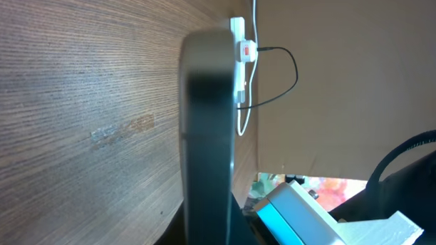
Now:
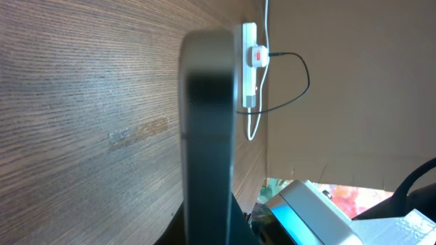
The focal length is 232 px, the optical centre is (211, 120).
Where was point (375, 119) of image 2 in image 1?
[362, 112]
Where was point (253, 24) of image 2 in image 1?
[241, 19]
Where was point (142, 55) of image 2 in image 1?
[125, 50]
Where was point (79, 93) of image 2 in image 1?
[56, 90]
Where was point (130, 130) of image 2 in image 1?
[114, 128]
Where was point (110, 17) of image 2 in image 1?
[89, 9]
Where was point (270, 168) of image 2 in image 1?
[261, 163]
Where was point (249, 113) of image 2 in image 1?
[239, 108]
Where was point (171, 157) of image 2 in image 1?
[159, 155]
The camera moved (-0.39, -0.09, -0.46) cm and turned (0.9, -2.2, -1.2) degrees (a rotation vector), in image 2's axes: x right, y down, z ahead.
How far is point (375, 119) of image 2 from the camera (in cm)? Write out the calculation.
Match in image 1: (362, 112)
Lens distortion: small
With the camera's turn undone = (362, 112) rotated by (-0.9, 2.2, 1.2) degrees = (375, 119)
Disparity in x = 375 − 375 = 0 px, too small to triangulate
Depth ≈ 82.5 cm
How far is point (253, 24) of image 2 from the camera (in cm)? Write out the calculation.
Match in image 1: (241, 19)
Lens distortion: small
With the camera's turn undone = (241, 19) rotated by (-0.9, 2.2, 1.2) degrees = (252, 23)
Disparity in x = 252 − 253 = -1 px, too small to triangulate
Depth ≈ 54.5 cm
